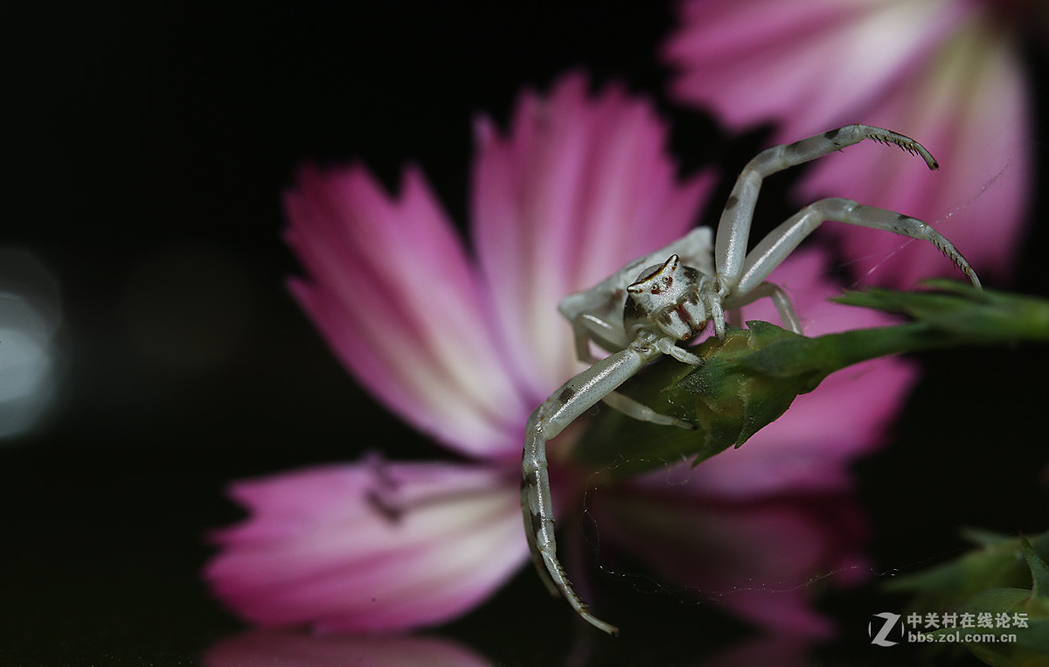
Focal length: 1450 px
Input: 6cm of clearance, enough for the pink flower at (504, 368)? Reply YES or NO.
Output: YES
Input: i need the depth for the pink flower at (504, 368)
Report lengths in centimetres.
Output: 6.4cm
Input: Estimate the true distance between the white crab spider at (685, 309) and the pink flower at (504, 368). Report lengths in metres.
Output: 0.019m
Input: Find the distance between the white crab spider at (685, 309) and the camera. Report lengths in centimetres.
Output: 4.6cm
